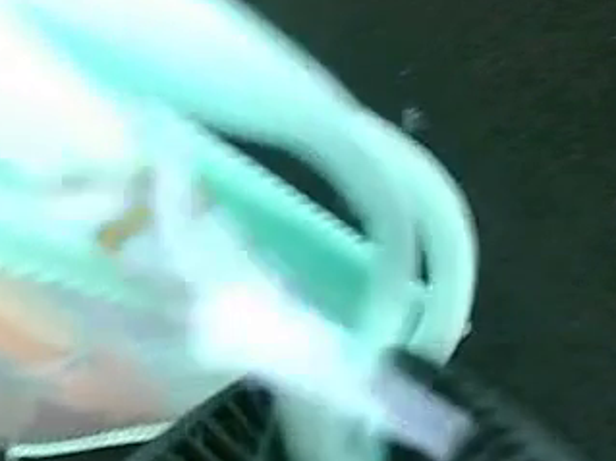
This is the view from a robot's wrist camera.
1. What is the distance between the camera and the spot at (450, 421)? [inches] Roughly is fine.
Somewhere near 4 in.
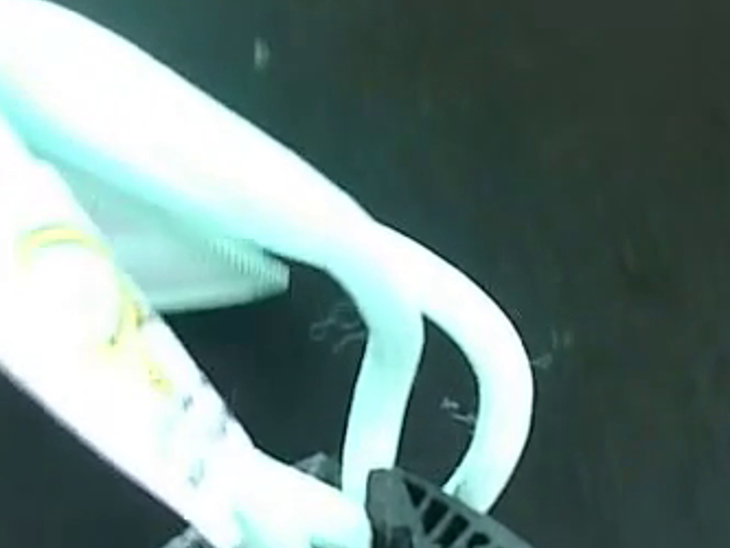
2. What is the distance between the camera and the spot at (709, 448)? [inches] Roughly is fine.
Somewhere near 10 in.
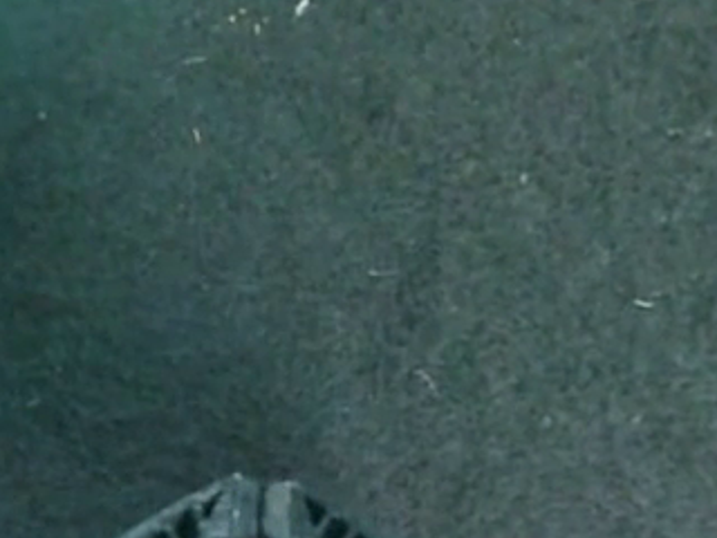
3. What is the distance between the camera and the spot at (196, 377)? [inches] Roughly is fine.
Somewhere near 6 in.
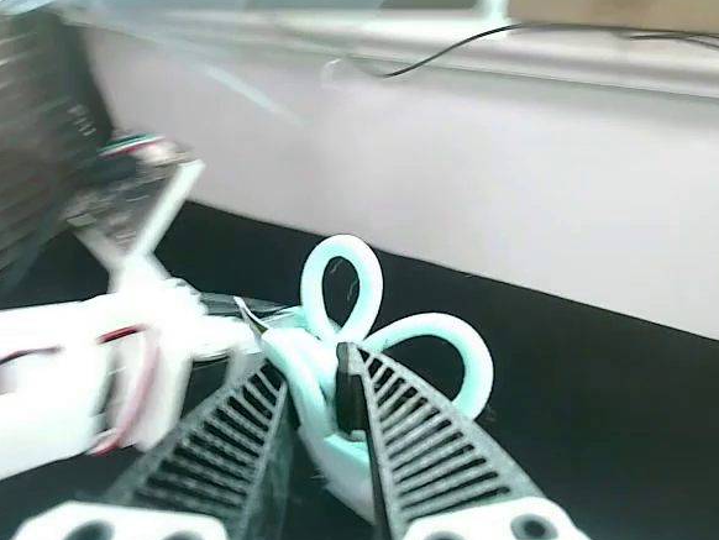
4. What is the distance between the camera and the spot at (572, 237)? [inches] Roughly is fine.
Somewhere near 22 in.
